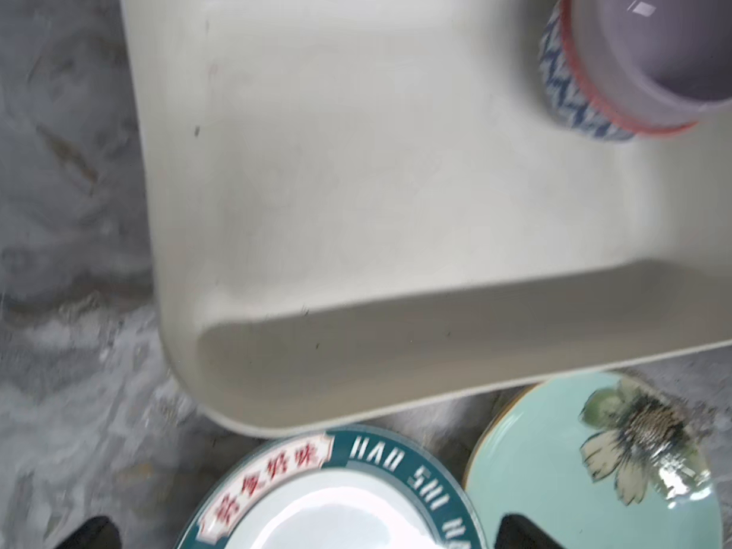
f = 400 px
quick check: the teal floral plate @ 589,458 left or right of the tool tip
right
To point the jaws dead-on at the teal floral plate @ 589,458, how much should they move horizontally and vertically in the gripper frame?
0.200 meters to the right, then 0.123 meters down
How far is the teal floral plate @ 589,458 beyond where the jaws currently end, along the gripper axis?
around 0.145 meters
